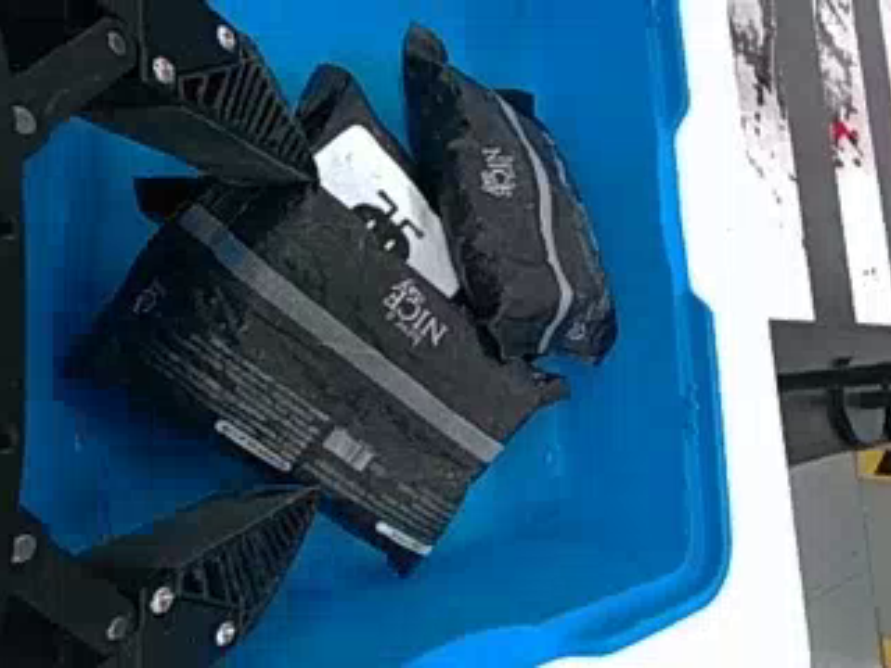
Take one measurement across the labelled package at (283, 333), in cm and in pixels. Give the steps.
Physical size ≈ 12.3 cm
Edges: (144, 250), (492, 460)
Size in pixels = sqrt((492 - 144)^2 + (460 - 250)^2) = 406 px
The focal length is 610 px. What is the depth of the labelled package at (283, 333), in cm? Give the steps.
Depth = focal length * physical size / size in pixels = 610 * 12.3 / 406 = 18.5 cm
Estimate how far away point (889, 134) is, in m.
2.721
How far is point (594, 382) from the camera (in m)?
0.275
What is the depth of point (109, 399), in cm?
18.1
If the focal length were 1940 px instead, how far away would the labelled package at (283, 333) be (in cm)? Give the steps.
Depth = focal length * physical size / size in pixels = 1940 * 12.3 / 406 = 58.8 cm
